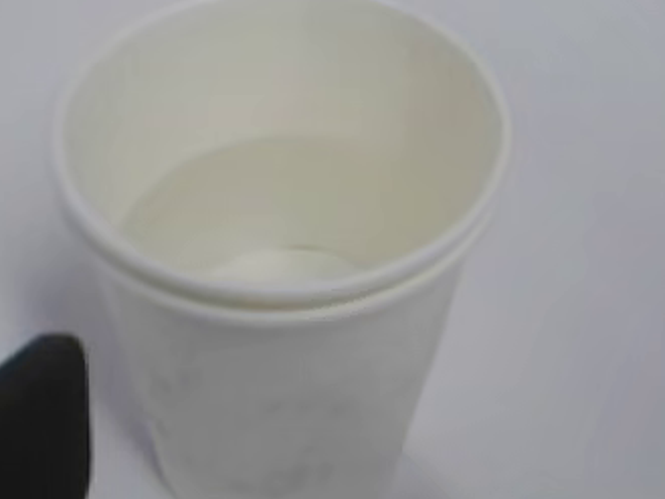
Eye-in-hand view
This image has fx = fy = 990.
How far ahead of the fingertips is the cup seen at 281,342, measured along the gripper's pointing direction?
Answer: 1.4 cm
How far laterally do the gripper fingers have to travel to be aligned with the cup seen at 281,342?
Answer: left: 1.9 cm
